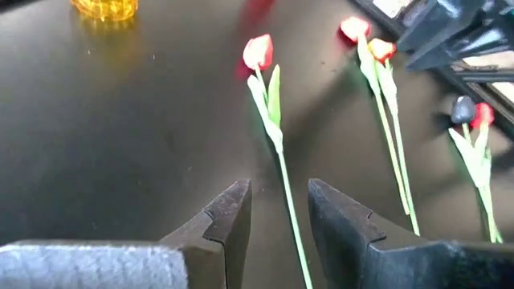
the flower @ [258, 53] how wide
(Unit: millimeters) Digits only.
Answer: 36
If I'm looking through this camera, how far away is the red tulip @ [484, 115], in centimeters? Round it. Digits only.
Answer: 44
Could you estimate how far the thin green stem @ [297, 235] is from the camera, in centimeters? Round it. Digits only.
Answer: 26
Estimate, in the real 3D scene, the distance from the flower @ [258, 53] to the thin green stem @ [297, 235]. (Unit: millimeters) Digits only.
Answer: 216
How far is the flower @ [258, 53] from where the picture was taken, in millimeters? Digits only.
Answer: 319
